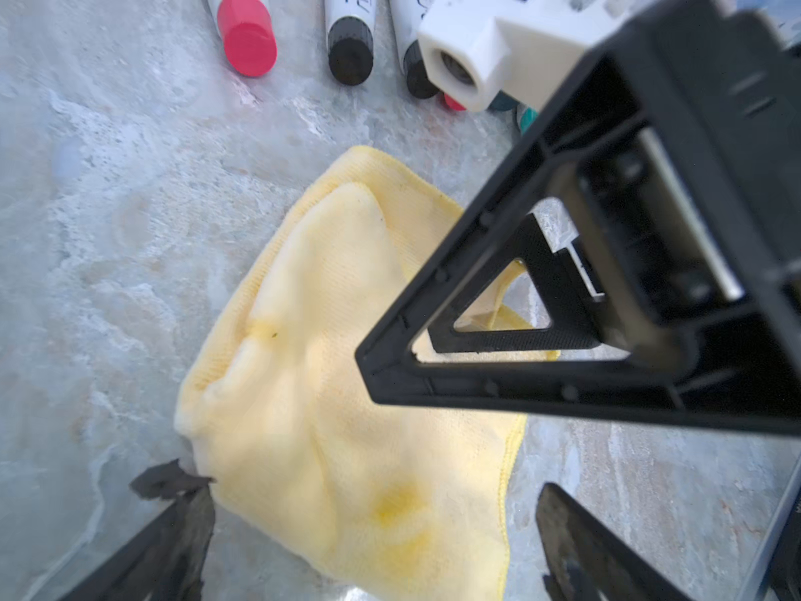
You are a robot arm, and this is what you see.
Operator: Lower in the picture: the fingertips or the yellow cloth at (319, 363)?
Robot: The fingertips
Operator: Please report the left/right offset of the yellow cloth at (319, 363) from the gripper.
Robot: Left 25 mm
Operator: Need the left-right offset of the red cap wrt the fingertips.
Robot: Left 65 mm
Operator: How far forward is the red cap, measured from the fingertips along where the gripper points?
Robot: Roughly 143 mm
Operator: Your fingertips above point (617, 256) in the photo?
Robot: No
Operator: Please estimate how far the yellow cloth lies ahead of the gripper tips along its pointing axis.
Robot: Roughly 54 mm
